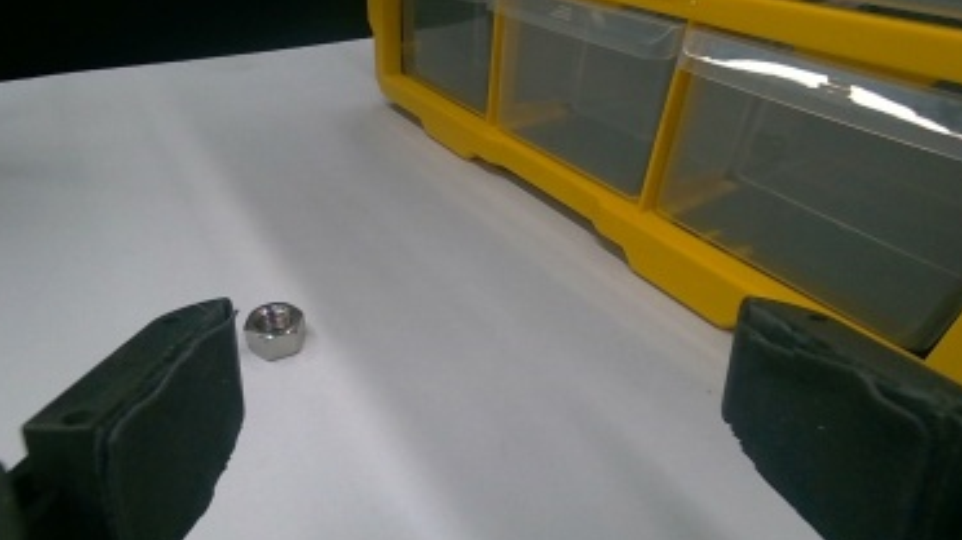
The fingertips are 8.1 cm off the table.
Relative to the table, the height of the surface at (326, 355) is 0.0 cm.
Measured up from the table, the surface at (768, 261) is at 3.2 cm.
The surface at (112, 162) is 0.0 cm above the table.
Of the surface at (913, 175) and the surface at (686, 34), the surface at (913, 175) is lower.
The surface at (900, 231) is 6.4 cm above the table.
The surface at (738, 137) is 7.3 cm above the table.
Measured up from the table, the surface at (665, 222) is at 2.6 cm.
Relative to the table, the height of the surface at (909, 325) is 3.7 cm.
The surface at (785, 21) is 11.6 cm above the table.
